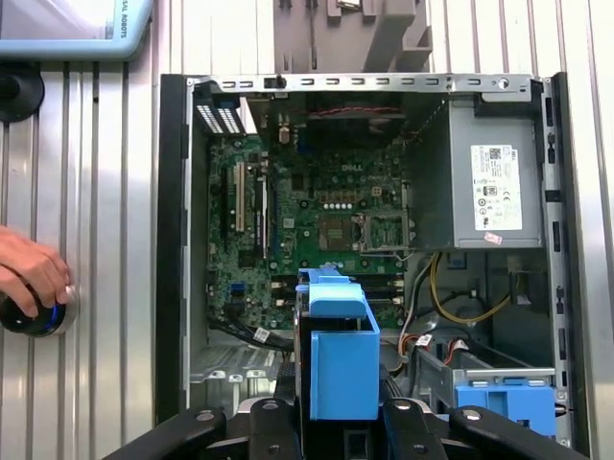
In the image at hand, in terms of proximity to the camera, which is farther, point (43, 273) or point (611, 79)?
point (611, 79)

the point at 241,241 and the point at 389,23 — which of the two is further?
the point at 241,241

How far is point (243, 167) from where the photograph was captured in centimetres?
47.0

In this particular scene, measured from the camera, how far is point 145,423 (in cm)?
47.8

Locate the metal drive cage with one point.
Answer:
[480,368]

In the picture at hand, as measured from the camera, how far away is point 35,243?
1.555 ft

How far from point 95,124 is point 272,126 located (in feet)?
0.83

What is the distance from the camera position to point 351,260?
1.562 ft

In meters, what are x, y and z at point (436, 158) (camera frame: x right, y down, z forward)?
(0.133, -0.077, 0.384)

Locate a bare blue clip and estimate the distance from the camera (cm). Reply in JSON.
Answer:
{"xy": [503, 402], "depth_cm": 31.9}

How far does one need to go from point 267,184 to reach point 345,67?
215 millimetres

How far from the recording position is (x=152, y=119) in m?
0.51

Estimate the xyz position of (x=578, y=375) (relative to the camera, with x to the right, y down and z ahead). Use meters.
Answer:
(0.231, 0.119, 0.316)

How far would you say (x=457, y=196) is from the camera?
1.118ft

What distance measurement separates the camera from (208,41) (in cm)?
51.7

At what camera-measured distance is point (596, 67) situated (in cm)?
51.7

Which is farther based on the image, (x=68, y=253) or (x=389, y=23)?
(x=68, y=253)

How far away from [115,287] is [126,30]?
0.33 meters

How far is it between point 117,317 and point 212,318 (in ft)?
0.46
